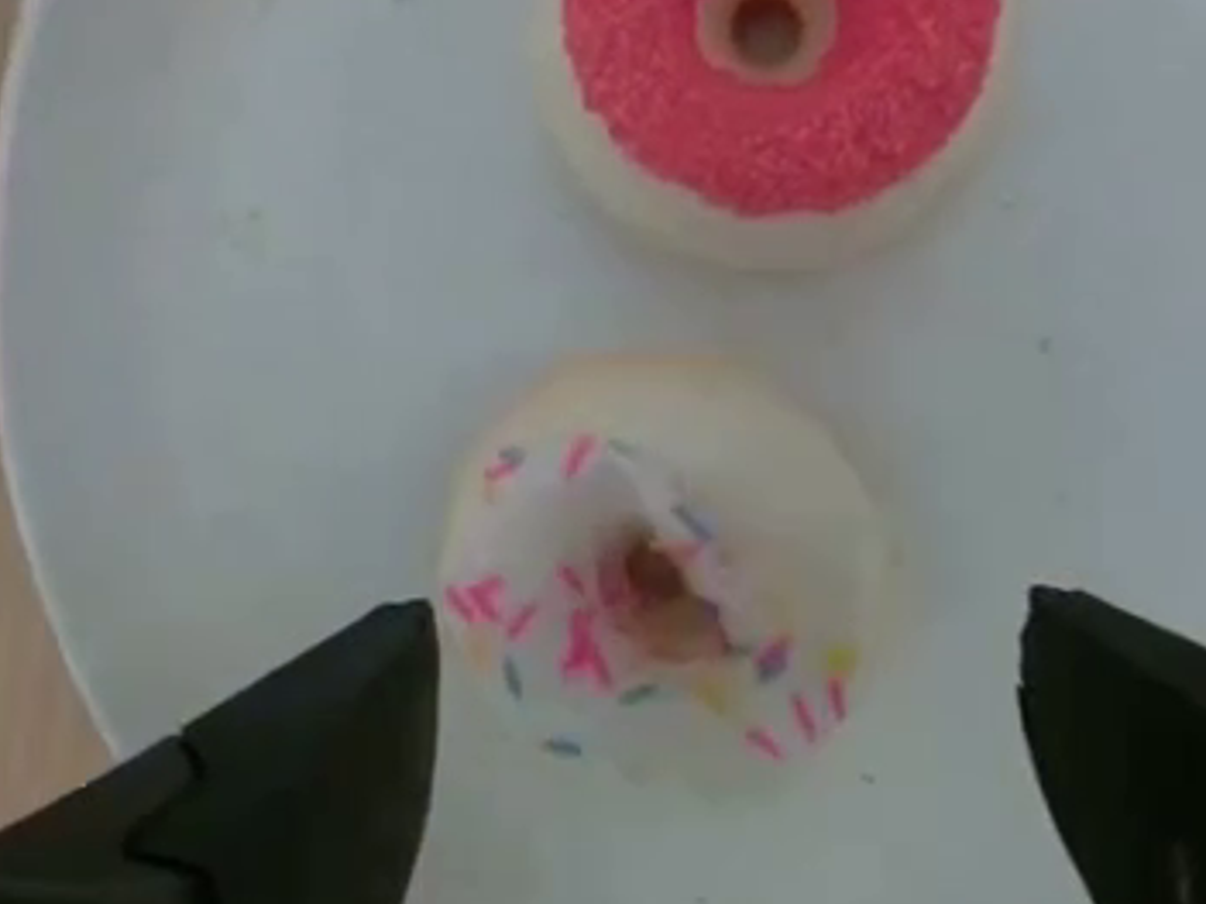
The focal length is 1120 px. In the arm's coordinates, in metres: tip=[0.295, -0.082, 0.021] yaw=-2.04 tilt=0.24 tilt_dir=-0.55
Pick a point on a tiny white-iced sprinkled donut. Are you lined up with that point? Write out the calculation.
Tiny white-iced sprinkled donut: pixel (664, 572)
Spot straight below the gripper: (709, 593)
Error right in the picture ≈ -0.004 m
Error up in the picture ≈ 0.002 m
Picture right, in the arm's axes = (cos(yaw), sin(yaw)) = (cos(-2.04), sin(-2.04)) = (-0.452, -0.892)
Picture up, in the arm's axes = (-sin(yaw), cos(yaw)) = (0.892, -0.452)
Move = error right × picture right + error up × picture up = -0.004 × (-0.452, -0.892) + 0.002 × (0.892, -0.452) = (0.004, 0.003) m
Goal = tip + move = (0.295, -0.082) + (0.004, 0.003) = (0.299, -0.079) m
Distance to move = √(0.004² + 0.003²) = 0.005 m
Lined up (within 0.02 m)? 0.005 < 0.02, so yes
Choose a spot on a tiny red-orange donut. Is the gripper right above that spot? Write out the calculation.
Tiny red-orange donut: pixel (778, 25)
Spot straight below the gripper: (709, 593)
Error right in the picture ≈ 0.007 m
Error up in the picture ≈ 0.060 m
Picture right, in the arm's axes = (cos(yaw), sin(yaw)) = (cos(-2.04), sin(-2.04)) = (-0.452, -0.892)
Picture up, in the arm's axes = (-sin(yaw), cos(yaw)) = (0.892, -0.452)
Move = error right × picture right + error up × picture up = 0.007 × (-0.452, -0.892) + 0.060 × (0.892, -0.452) = (0.050, -0.033) m
Goal = tip + move = (0.295, -0.082) + (0.050, -0.033) = (0.345, -0.115) m
Distance to move = √(0.050² + (-0.033)²) = 0.060 m
Lined up (within 0.02 m)? 0.060 ≥ 0.02, so no
